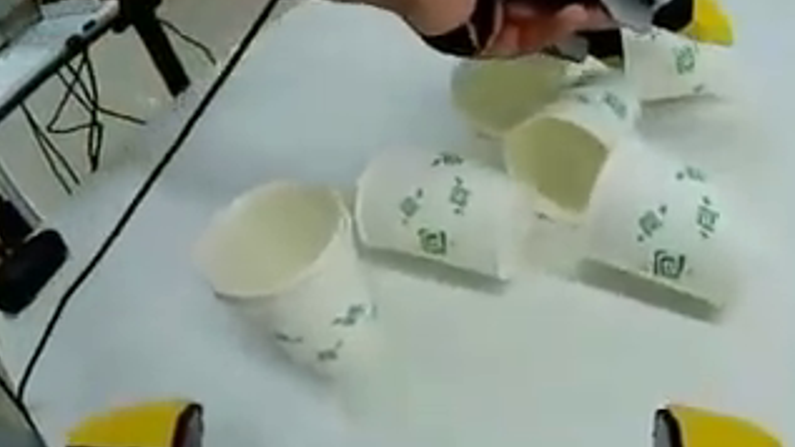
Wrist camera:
The white paper cup at (279, 254): how long? 3.7 inches
Report the depth value at the white paper cup at (279, 254). 10.0 inches
